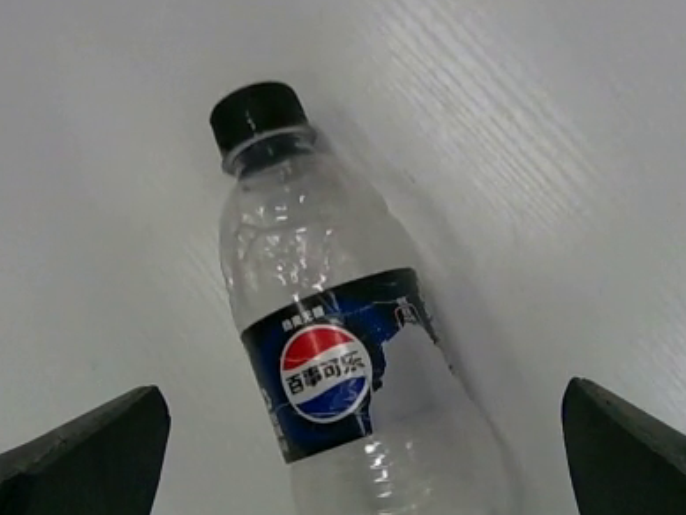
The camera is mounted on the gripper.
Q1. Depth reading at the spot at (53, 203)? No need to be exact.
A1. The depth is 28cm.

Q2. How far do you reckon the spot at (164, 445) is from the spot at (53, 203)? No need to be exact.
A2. ~16cm

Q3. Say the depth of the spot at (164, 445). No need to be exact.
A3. I'd estimate 15cm.

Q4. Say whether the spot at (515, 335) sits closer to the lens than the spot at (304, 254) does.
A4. nope

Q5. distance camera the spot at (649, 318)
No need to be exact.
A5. I'd estimate 21cm.

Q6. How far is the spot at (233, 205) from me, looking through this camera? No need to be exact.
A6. Its depth is about 21cm.

